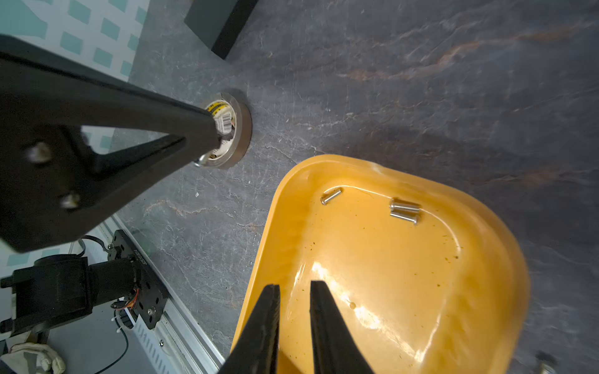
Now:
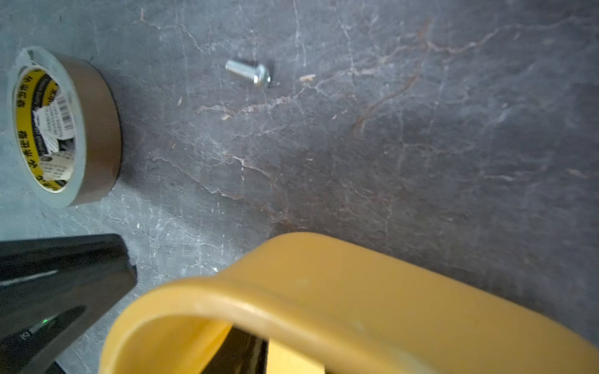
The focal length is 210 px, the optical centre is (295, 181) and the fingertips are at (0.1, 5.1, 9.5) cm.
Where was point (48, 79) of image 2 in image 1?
[220, 107]
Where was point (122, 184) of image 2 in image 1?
[244, 160]
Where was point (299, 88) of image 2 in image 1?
[345, 118]
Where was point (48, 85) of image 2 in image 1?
[220, 109]
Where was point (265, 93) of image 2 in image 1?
[330, 119]
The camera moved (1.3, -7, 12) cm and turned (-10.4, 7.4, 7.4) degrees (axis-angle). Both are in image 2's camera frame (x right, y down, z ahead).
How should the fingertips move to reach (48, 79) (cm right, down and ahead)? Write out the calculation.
Same point in image 1: (220, 107)
Lens distortion: small
With the camera's turn undone = (220, 107) rotated by (10.4, -7.4, -7.4) degrees = (166, 68)
Parallax in x = 166 - 48 = 118 px
Pixels from centre = 166 - 295 = -129 px
Depth = (focal length * move right - pixels from centre * move ahead) / parallax = (210 * 1.3 - (-129) * 12) / 118 = (273 - (-1548)) / 118 = 1821 / 118 = 15.4 cm
Right of the camera ~ -18.2 cm
Down from the camera ~ -7.0 cm
From the fingertips = (right, down, depth) - fingertips = (-18.2, -7.0, 15.4) - (0.1, 5.1, 9.5) = (-18.3, -12.1, 5.9) cm
Between the fingers? no
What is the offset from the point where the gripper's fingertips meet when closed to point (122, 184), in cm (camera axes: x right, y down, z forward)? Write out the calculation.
Same point in image 1: (244, 160)
Lens distortion: small
With the camera's turn undone = (244, 160) rotated by (10.4, -7.4, -7.4) degrees = (207, 128)
Parallax in x = 207 - 122 = 85 px
Pixels from centre = 207 - 295 = -88 px
Depth = (focal length * move right - pixels from centre * move ahead) / parallax = (210 * 1.3 - (-88) * 12) / 85 = (273 - (-1056)) / 85 = 1329 / 85 = 15.6 cm
Right of the camera = (x - centre x) * depth / focal length = (122 - 295) * 15.6 / 210 = -12.9 cm
Down from the camera = (y - centre y) * depth / focal length = (184 - 181) * 15.6 / 210 = 0.2 cm
From the fingertips = (right, down, depth) - fingertips = (-12.9, 0.2, 15.6) - (0.1, 5.1, 9.5) = (-13.0, -4.9, 6.1) cm
Between the fingers? no
